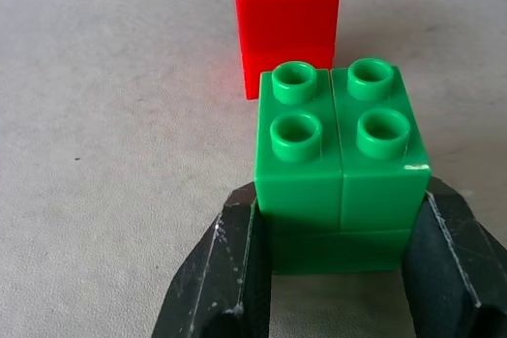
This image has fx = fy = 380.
gripper aperture needed for the green cube at pixel (298, 166)?
approx. 1.7 cm
